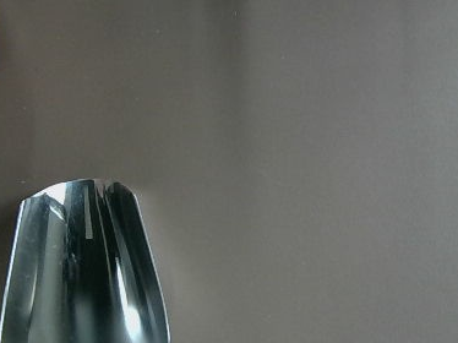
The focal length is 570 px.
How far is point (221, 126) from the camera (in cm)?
35.6
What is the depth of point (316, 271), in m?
0.354
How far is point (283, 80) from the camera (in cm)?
35.7
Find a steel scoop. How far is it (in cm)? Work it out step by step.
Position in the image: (83, 333)
Edge pixels: (0, 320), (168, 337)
Apparent span = √((168 − 0)² + (337 − 320)²) = 169 px
Physical span ≈ 9.6 cm
Depth = focal length × physical span ÷ apparent span = 570 × 9.6 ÷ 169 = 32.4 cm
